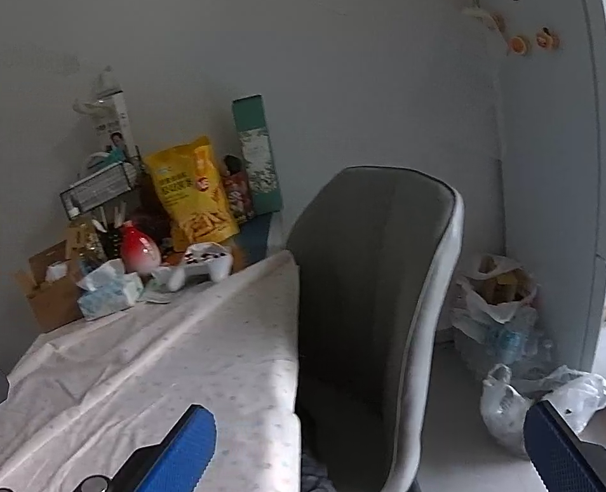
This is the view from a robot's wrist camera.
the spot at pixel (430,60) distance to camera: 1051 mm
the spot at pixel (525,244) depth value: 1110 mm
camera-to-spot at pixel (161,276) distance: 854 mm
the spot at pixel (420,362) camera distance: 456 mm
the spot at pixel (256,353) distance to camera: 525 mm
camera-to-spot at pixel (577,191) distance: 789 mm
